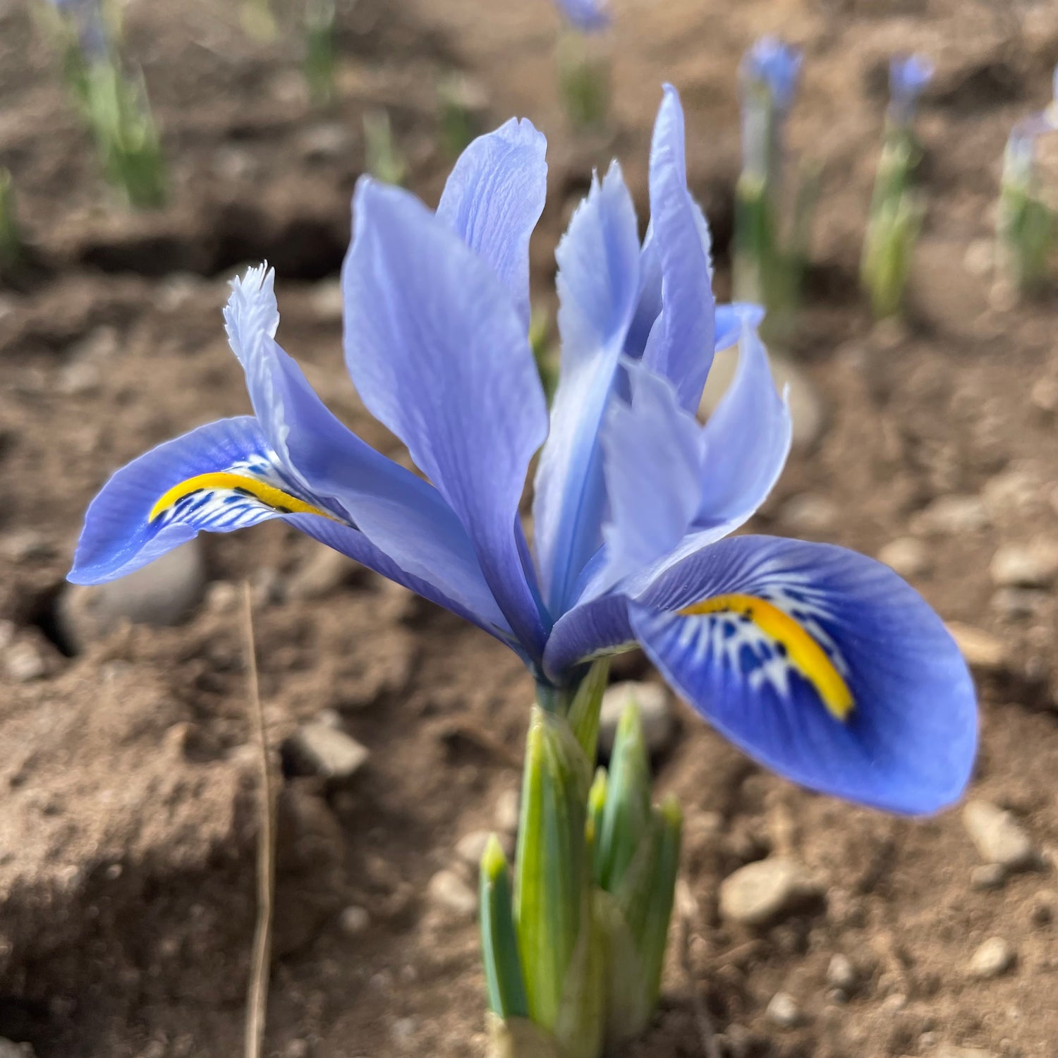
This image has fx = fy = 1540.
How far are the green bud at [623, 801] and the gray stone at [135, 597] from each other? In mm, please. around 78 millimetres
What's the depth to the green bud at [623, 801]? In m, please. around 0.135 metres
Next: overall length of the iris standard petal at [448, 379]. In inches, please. around 1.4 inches
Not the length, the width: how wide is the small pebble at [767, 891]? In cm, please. around 0.6 centimetres
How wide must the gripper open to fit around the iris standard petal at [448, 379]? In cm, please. around 1.2 centimetres
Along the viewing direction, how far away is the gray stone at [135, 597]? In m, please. around 0.187 metres
